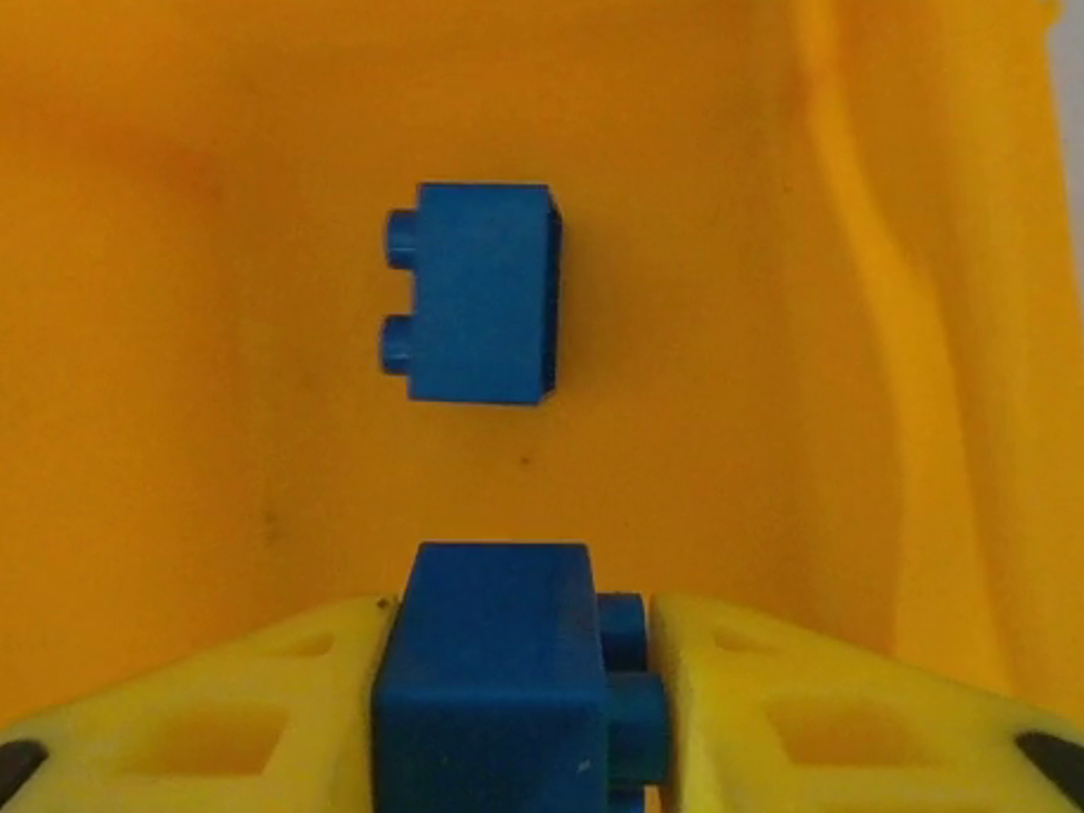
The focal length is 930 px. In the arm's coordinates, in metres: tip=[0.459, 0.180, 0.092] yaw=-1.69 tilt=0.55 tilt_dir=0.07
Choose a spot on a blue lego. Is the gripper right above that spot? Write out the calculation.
Blue lego: at (492, 670)
Where the gripper would land: (523, 641)
Offset right in the image ≈ -0.001 m
Offset up in the image ≈ 0.003 m
Image right, in the arm's axes = (cos(yaw), sin(yaw)) = (cos(-1.69), sin(-1.69)) = (-0.119, -0.993)
Image up, in the arm's axes = (-sin(yaw), cos(yaw)) = (0.993, -0.119)
Move = offset right · image right + offset up · image up = -0.001 · (-0.119, -0.993) + 0.003 · (0.993, -0.119) = (0.003, 0.001) m
Target = tip + move = (0.459, 0.180) + (0.003, 0.001) = (0.462, 0.181) m
Length of the move = √(0.003² + 0.001²) = 0.003 m
Lined up (within 0.02 m)? 0.003 < 0.02, so yes
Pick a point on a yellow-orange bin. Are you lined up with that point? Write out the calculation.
Yellow-orange bin: at (74, 315)
Where the gripper would land: (523, 641)
Offset right in the image ≈ -0.061 m
Offset up in the image ≈ 0.035 m
Image right, in the arm's axes = (cos(yaw), sin(yaw)) = (cos(-1.69), sin(-1.69)) = (-0.119, -0.993)
Image up, in the arm's axes = (-sin(yaw), cos(yaw)) = (0.993, -0.119)
Move = offset right · image right + offset up · image up = -0.061 · (-0.119, -0.993) + 0.035 · (0.993, -0.119) = (0.042, 0.056) m
Target = tip + move = (0.459, 0.180) + (0.042, 0.056) = (0.501, 0.236) m
Length of the move = √(0.042² + 0.056²) = 0.070 m
Lined up (within 0.02 m)? 0.070 ≥ 0.02, so no
